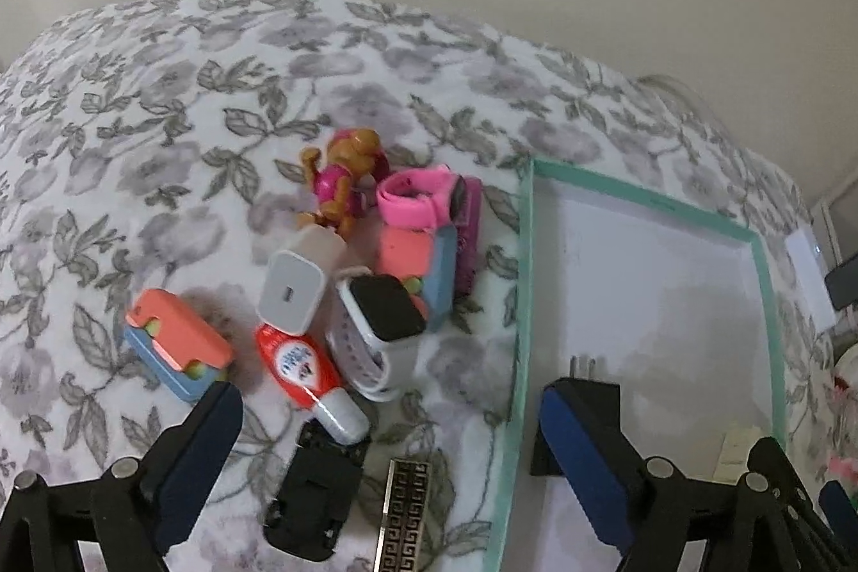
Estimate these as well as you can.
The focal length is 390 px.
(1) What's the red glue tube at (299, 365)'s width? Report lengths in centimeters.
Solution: Looks like 2.7 cm.
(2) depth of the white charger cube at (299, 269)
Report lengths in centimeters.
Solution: Estimated at 17.3 cm.
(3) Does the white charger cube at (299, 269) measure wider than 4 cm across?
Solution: No
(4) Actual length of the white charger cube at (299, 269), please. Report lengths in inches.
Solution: I make the white charger cube at (299, 269) about 2.2 in.
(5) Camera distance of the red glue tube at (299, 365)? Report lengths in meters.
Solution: 0.182 m.
